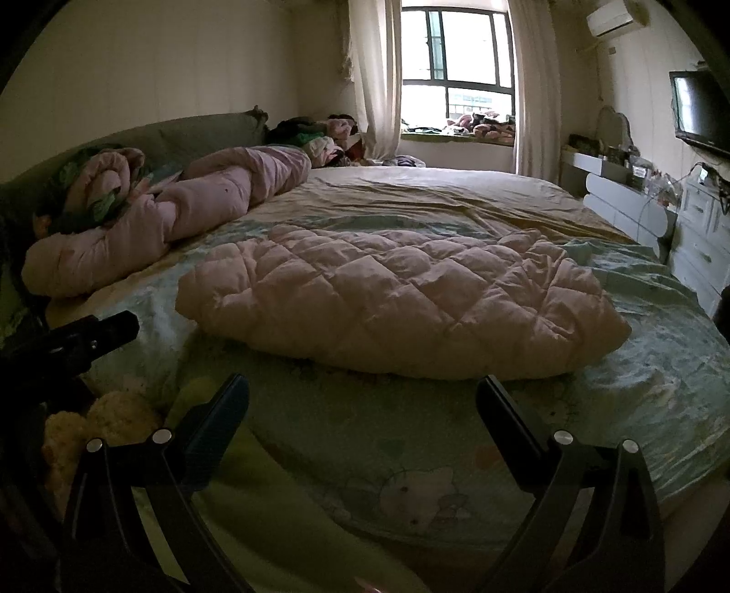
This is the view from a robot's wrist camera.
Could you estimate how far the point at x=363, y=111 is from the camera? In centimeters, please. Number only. 229.4
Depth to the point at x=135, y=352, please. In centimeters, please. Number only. 33.9
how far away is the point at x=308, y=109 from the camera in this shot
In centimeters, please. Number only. 254.0
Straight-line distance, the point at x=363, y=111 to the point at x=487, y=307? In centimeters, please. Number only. 273.9
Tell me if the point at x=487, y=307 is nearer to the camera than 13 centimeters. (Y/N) N
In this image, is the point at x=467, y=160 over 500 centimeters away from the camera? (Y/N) N
